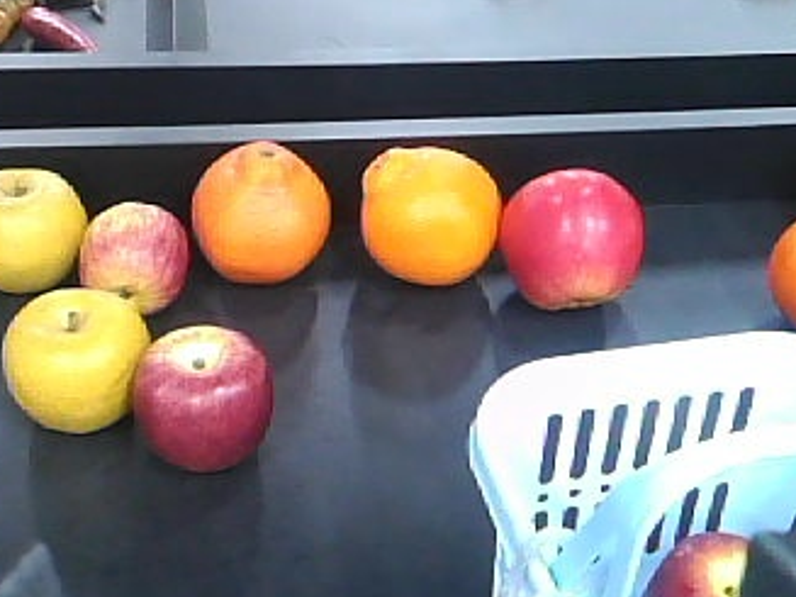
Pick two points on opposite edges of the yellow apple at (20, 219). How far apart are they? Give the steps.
Real size ~ 8.0 cm
Edges: (20, 169), (20, 293)
Size in pixels = 293 - 169 = 124 px
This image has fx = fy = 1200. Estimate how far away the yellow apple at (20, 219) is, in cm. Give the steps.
Distance from the camera = focal length * real size / size in pixels = 1200 * 8.0 / 124 = 77.4 cm
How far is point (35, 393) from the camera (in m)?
0.660
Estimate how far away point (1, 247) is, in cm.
74.3
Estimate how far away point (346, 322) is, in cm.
78.7
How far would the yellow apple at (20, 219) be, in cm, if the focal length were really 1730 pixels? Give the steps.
Distance from the camera = focal length * real size / size in pixels = 1730 * 8.0 / 124 = 111.6 cm
